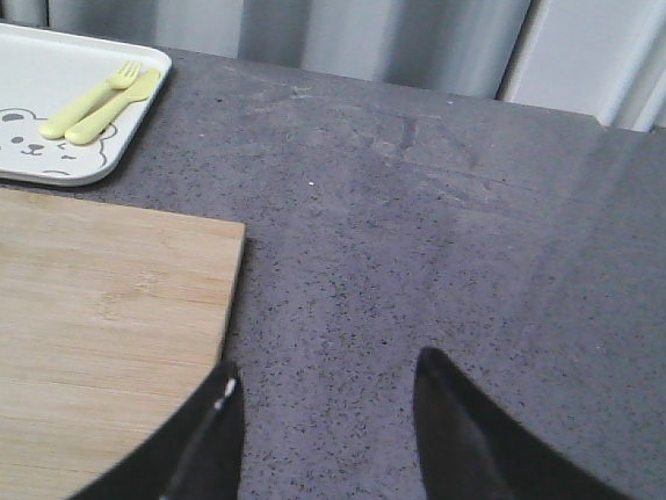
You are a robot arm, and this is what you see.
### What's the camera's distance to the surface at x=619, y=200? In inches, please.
22.2

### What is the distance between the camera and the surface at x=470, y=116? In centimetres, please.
66.0

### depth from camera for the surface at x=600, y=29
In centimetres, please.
65.3

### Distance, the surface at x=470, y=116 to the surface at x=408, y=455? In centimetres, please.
45.5

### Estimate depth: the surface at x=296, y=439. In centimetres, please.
30.4

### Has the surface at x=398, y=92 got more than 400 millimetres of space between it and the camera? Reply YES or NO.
YES

